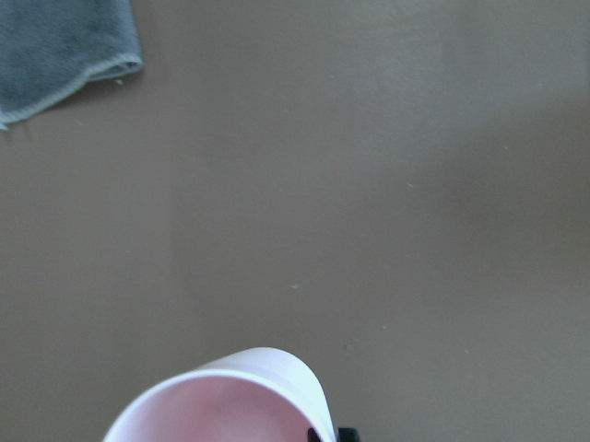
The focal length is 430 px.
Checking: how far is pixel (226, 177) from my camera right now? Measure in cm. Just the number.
26.5
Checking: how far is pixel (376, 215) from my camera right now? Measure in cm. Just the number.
25.4
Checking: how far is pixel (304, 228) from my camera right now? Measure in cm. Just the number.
25.8
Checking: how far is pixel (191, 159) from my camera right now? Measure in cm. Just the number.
26.8
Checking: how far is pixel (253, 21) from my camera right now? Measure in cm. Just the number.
27.2
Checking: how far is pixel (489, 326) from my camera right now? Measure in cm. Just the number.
24.3
